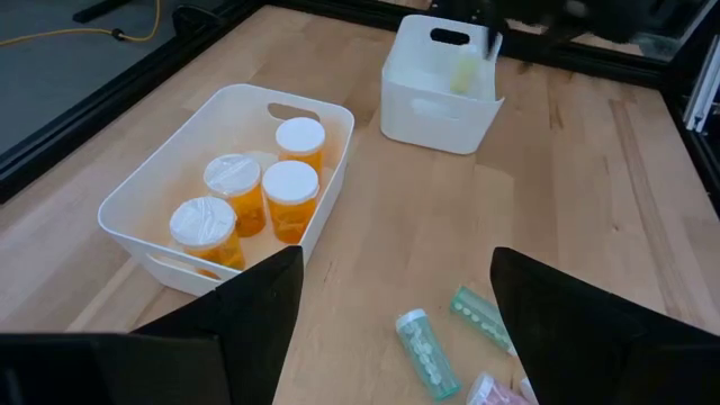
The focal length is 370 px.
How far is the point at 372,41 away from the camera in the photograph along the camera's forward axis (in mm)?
649

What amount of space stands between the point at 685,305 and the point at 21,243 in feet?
2.017

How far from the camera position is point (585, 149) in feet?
1.608

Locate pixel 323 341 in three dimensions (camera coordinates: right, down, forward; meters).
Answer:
(-0.032, 0.108, 0.291)

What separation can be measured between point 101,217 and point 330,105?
0.214 metres

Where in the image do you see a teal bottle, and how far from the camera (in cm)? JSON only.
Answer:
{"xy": [426, 349], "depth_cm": 27.8}

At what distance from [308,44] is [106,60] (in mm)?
2129

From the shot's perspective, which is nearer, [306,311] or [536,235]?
[306,311]

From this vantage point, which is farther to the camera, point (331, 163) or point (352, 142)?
point (352, 142)

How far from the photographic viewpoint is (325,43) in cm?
62.6

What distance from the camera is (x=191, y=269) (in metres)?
0.298

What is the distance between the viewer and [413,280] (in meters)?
0.334

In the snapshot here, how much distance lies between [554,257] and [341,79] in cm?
38.1

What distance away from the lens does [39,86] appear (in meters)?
1.884

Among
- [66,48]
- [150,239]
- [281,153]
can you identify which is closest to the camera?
[150,239]

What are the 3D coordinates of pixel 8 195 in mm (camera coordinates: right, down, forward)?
(-345, -11, 351)

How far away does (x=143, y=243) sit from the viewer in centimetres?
24.2

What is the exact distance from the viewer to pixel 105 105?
44.0 centimetres
